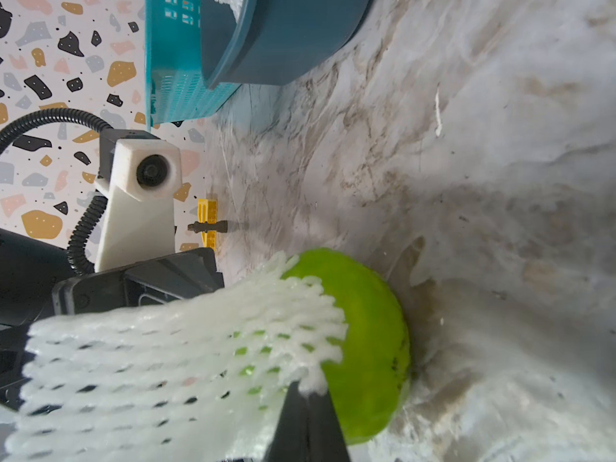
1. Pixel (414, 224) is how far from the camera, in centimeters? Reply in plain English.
14.2 cm, roughly.
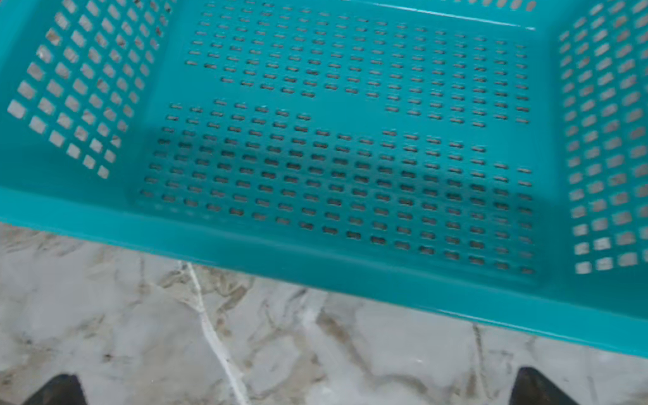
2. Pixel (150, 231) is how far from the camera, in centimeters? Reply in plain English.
16.3 cm, roughly.
